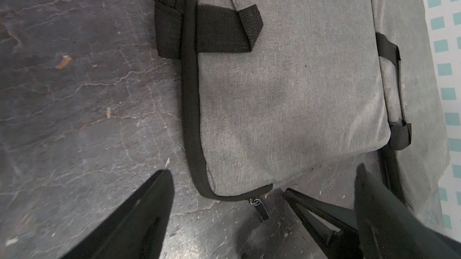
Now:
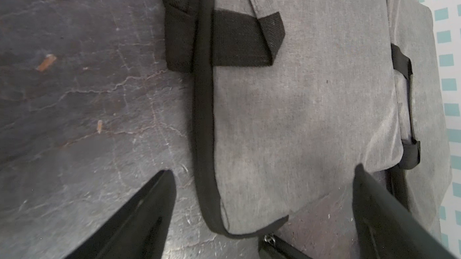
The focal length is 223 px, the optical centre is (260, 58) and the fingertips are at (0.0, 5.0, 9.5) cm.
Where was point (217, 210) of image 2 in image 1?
[204, 174]
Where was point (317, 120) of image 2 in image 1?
[296, 100]
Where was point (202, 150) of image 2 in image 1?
[190, 124]
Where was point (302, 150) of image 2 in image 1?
[283, 127]
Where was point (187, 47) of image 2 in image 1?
[175, 37]
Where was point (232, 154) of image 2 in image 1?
[216, 127]
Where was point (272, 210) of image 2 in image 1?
[256, 177]
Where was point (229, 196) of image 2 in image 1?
[214, 161]
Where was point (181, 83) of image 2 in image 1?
[175, 75]
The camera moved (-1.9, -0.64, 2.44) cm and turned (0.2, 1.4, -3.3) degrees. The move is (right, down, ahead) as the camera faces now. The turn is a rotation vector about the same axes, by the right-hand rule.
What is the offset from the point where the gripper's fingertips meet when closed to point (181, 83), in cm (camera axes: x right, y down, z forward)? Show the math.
Same point in image 1: (175, 75)
Lens distortion: small
Without the rotation = (175, 75) rotated by (-0.2, -1.4, 3.3) degrees = (168, 71)
Parallax in x = 168 - 181 = -13 px
Pixels from centre = 168 - 260 = -92 px
Depth = (focal length * move right - pixels from centre * move ahead) / parallax = (223 * (-1.9) - (-92) * 2.44) / (-13) = (-423.7 - (-224.48)) / (-13) = -199.22 / (-13) = 15.3 cm
Right of the camera = (x - centre x) * depth / focal length = (181 - 260) * 15.3 / 223 = -5.4 cm
Down from the camera = (y - centre y) * depth / focal length = (83 - 58) * 15.3 / 223 = 1.7 cm
Offset = (right, down, depth) - fingertips = (-5.4, 1.7, 15.3) - (0.0, 5.0, 9.5) = (-5.4, -3.3, 5.8) cm
If I closed now, would that point be between the fingertips? no
